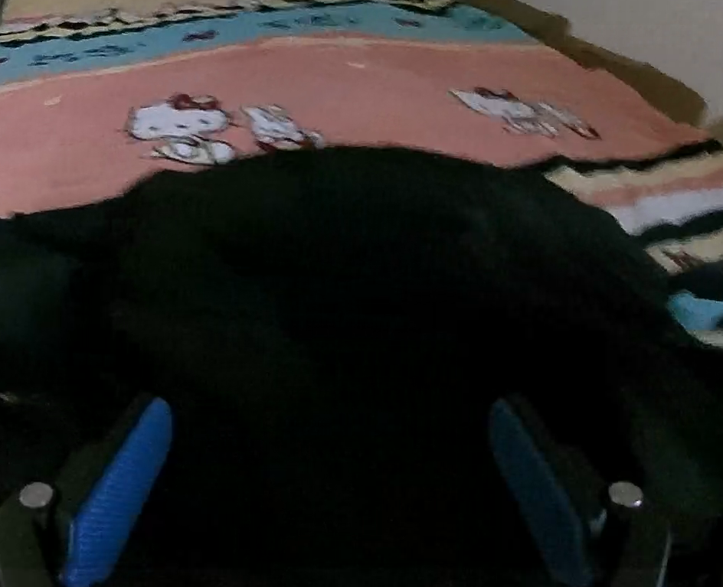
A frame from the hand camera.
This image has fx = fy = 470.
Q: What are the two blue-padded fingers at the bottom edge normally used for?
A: They are used for gripping and picking up objects.
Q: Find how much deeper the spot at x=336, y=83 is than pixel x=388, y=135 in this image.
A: 112 millimeters.
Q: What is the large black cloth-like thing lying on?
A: It is lying on a colorful striped fabric with cartoon characters printed on it.
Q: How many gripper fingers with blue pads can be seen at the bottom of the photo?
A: There are two gripper fingers with blue pads.
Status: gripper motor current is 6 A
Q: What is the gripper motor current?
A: 6 A
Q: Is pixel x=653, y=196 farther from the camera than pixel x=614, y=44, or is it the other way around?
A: Pixel x=614, y=44.
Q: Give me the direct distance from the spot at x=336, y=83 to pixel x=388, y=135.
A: 190 millimeters.
